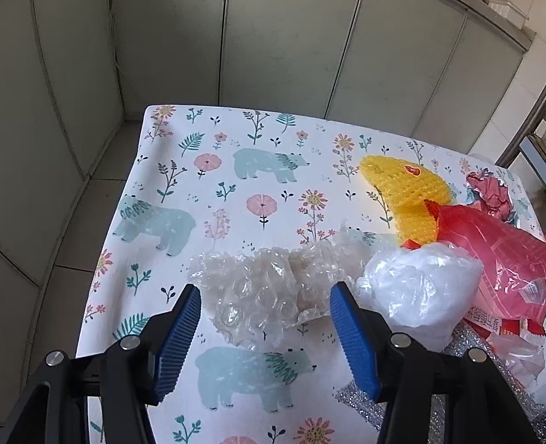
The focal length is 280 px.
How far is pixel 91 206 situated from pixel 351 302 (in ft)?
2.795

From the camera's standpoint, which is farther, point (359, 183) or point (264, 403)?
point (359, 183)

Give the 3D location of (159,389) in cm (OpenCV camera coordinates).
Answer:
(-3.2, 4.8, 6.4)

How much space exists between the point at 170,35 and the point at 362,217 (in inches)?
33.60

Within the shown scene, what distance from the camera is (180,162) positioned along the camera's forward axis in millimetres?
219

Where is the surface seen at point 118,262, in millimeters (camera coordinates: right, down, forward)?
(-97, 26, 153)

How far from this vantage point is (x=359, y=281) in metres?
0.130

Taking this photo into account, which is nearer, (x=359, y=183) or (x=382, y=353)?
(x=382, y=353)

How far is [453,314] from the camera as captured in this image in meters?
0.099

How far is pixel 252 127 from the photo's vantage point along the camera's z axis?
0.248 m

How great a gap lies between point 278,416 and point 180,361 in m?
0.077

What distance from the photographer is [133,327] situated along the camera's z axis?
0.136 meters

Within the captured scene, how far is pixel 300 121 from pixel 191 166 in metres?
0.116

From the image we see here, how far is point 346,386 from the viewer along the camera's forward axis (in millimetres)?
137

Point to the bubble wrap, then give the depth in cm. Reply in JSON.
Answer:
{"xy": [266, 296], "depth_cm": 12.4}

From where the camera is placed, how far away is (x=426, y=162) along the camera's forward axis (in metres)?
0.273

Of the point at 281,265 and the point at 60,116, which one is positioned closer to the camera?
the point at 281,265

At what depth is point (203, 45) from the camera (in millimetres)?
733
